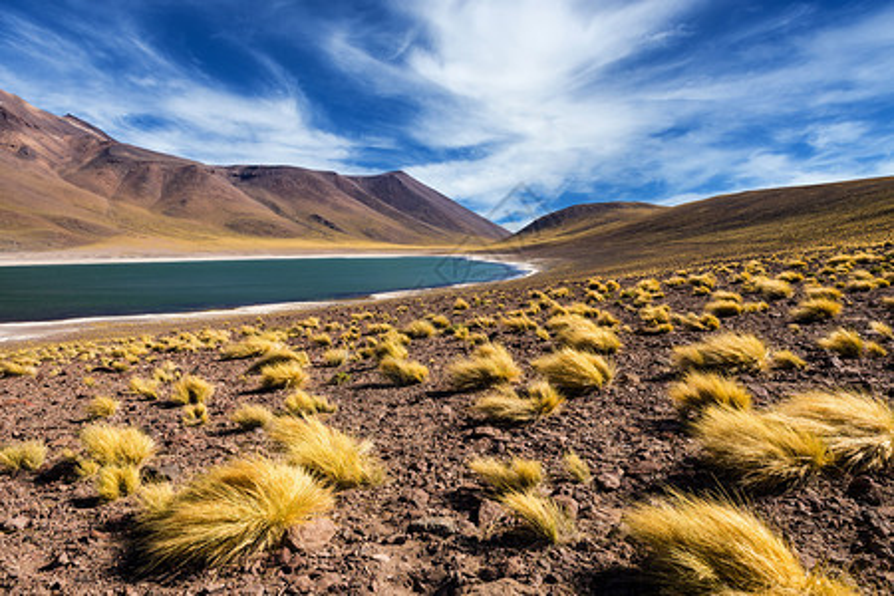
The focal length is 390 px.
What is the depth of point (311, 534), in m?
2.672
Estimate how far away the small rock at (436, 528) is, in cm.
273.8
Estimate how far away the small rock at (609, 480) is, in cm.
306.1
